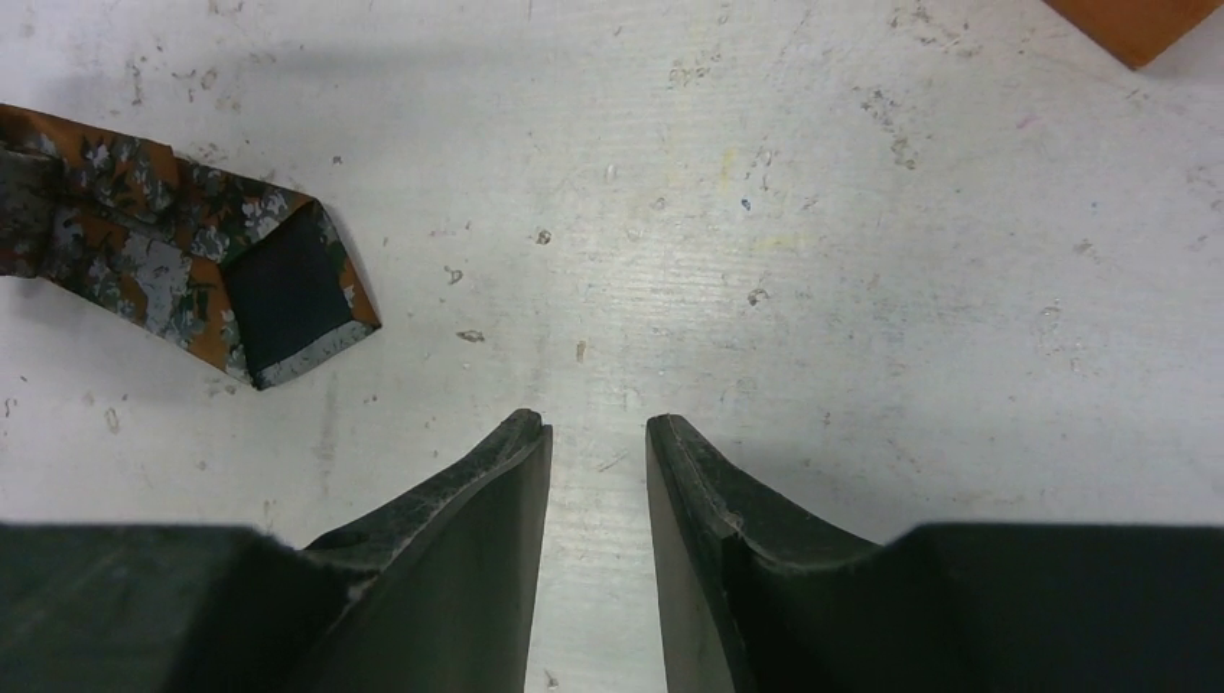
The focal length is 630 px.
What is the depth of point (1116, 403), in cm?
18.0
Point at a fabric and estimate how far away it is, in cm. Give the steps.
Position in the image: (133, 224)
Edges: (149, 330), (207, 167)
Apparent span = √((207 - 149)² + (330 - 167)²) = 173 px
Real span ≈ 7.2 cm
Depth = focal length · real span / apparent span = 630 · 7.2 / 173 = 26.2 cm
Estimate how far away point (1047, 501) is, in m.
0.184
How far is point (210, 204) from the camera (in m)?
0.250
